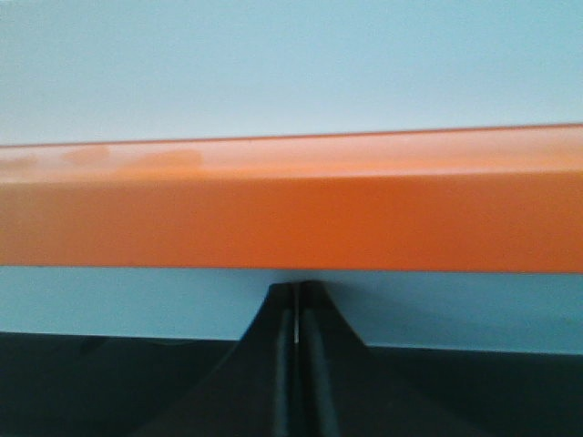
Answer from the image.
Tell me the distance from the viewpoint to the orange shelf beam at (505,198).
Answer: 3.0 inches
